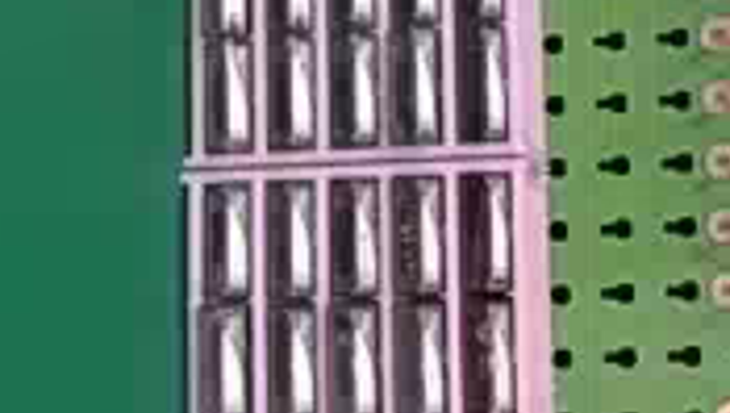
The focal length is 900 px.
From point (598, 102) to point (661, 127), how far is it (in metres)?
0.05

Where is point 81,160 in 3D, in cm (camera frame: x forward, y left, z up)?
(51.7, 14.6, 2.5)

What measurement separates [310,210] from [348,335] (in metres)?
0.08

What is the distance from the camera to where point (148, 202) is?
580 mm

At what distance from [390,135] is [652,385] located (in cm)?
28.7

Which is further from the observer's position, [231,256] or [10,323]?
[231,256]

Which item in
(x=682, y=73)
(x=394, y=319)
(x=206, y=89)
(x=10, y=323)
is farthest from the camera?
(x=682, y=73)

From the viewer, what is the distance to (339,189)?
590mm

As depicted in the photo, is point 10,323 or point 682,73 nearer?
point 10,323

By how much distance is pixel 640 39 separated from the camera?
685 mm

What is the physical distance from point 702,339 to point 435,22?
1.038 ft

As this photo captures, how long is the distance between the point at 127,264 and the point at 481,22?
255 millimetres

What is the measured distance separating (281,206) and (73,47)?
15.7 cm

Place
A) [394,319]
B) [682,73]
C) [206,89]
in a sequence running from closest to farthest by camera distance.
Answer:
[394,319] < [206,89] < [682,73]

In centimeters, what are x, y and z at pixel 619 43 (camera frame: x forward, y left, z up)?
(70.3, -20.4, 13.2)

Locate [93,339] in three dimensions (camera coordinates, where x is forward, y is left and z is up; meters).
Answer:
(0.524, 0.141, -0.071)

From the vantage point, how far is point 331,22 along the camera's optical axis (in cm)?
60.0

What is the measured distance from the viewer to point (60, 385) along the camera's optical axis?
495mm

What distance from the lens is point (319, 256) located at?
0.59 metres

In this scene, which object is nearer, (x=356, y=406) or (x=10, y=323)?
(x=10, y=323)

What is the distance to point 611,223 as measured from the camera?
2.258ft

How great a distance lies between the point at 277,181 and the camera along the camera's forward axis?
602 millimetres

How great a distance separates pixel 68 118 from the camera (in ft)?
1.67
